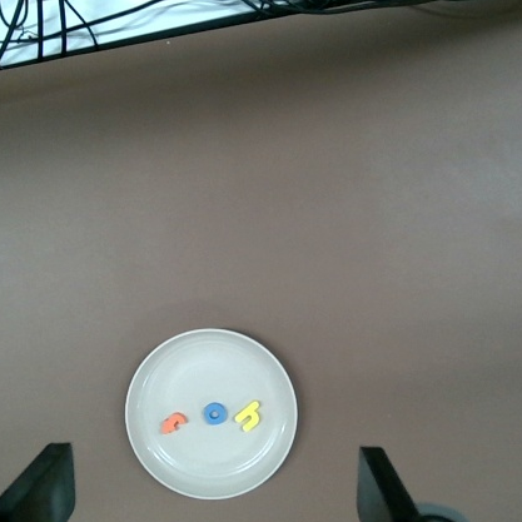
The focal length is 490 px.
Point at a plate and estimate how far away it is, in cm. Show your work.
Pixel: (212, 398)
Edges: (125, 414), (297, 414)
Size in pixels = 297 - 125 = 172 px
True size ≈ 19.9 cm
Depth = focal length · true size / size in pixels = 490 · 19.9 / 172 = 56.7 cm
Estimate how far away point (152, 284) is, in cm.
58.1
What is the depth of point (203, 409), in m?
0.577
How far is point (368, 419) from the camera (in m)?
0.578
